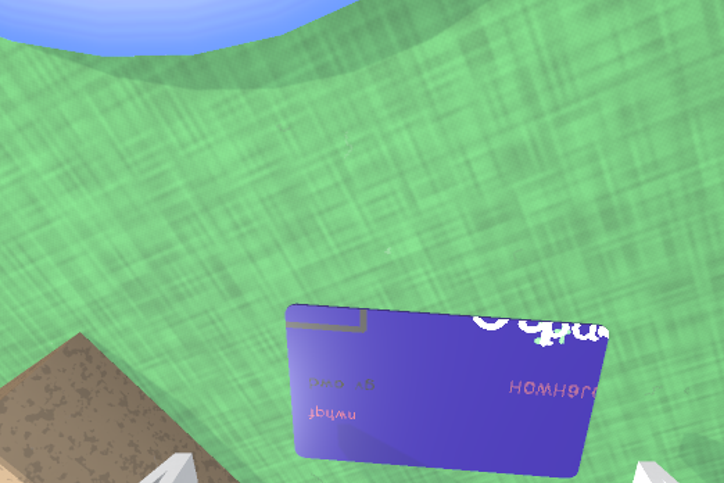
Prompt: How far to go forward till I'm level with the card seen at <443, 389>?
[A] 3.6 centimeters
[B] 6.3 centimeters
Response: [A]

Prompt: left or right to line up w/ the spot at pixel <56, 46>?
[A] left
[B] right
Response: [A]

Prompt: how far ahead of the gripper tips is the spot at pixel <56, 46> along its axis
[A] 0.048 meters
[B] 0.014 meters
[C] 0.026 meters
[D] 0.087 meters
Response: [C]

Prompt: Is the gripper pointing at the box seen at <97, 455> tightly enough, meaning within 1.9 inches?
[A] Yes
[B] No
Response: [B]

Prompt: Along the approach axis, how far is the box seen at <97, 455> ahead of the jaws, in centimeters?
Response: 1.6 centimeters

